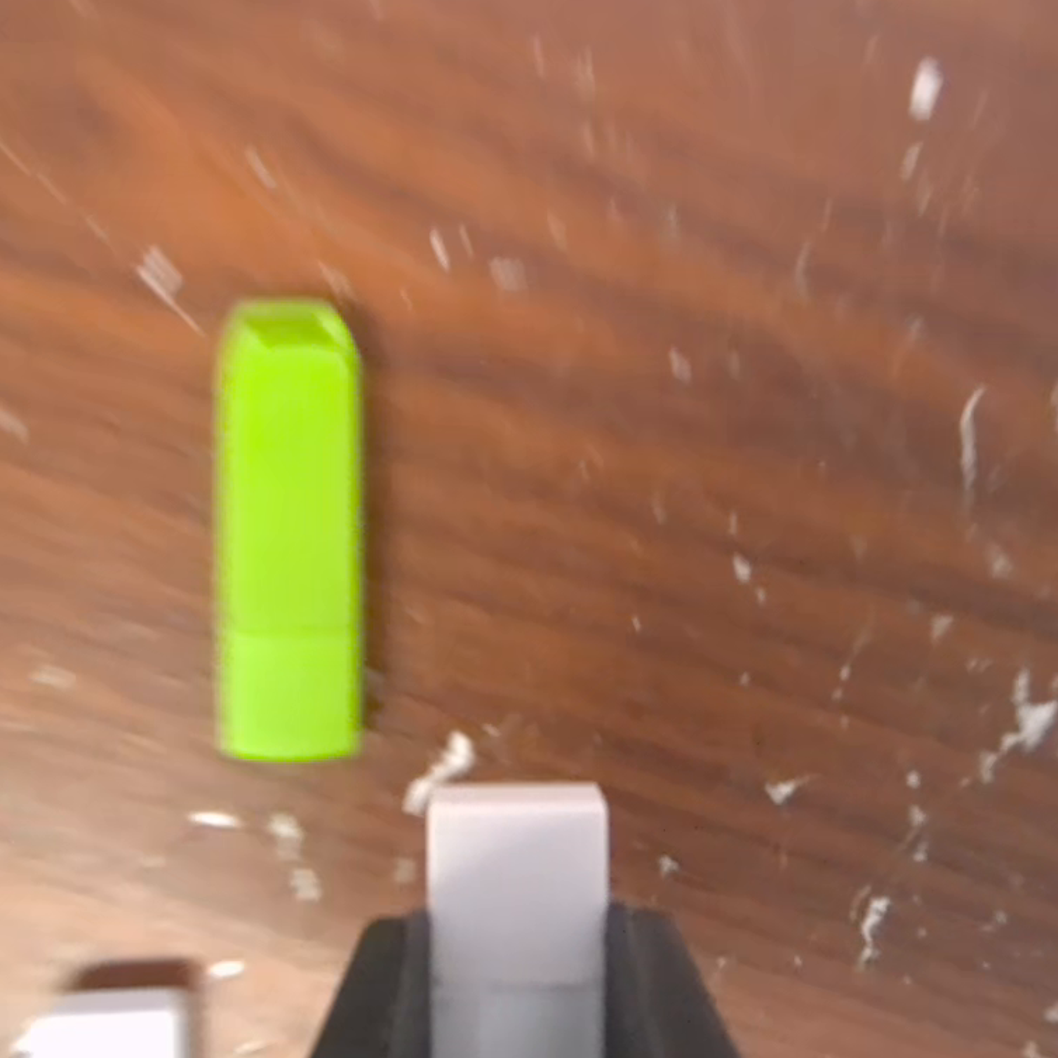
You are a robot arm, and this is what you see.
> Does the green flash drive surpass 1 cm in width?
Yep.
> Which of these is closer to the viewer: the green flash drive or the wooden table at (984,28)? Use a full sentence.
Out of the green flash drive and the wooden table, closest to the camera is the green flash drive.
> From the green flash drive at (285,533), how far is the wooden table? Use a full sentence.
distance from the green flash drive to the wooden table is roughly 13.7 cm
